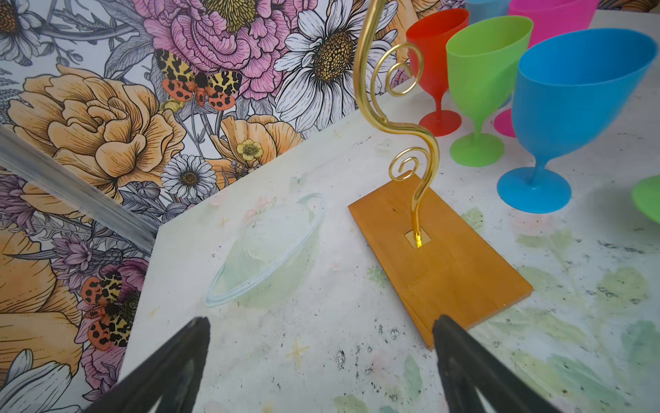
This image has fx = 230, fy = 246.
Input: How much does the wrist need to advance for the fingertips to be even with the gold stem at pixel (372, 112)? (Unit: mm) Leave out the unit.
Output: 126
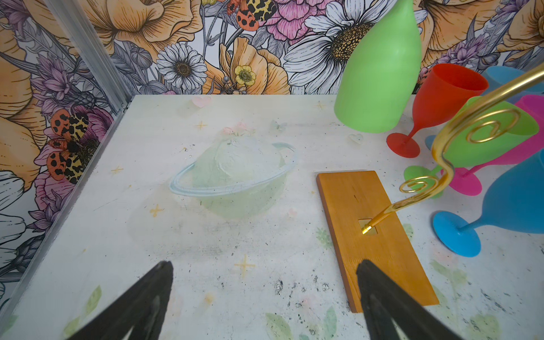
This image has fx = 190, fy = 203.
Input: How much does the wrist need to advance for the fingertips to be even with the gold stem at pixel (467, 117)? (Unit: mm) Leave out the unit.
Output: 84
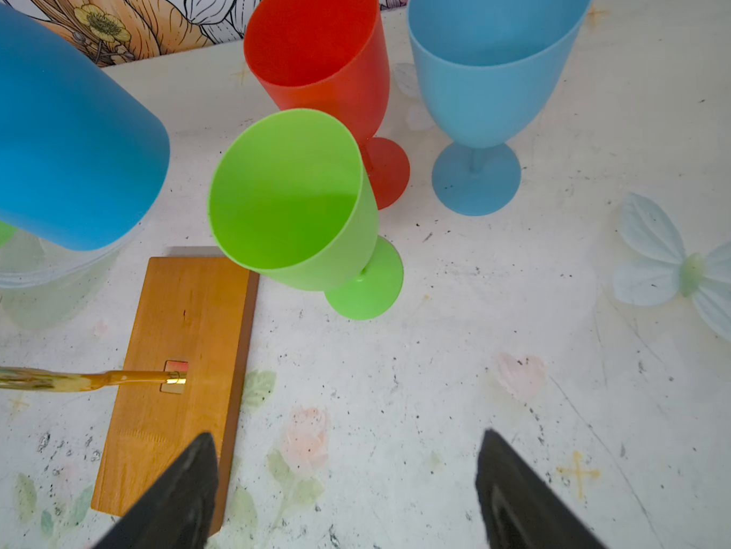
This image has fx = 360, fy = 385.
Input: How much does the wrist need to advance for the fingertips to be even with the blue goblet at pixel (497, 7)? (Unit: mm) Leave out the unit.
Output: 190
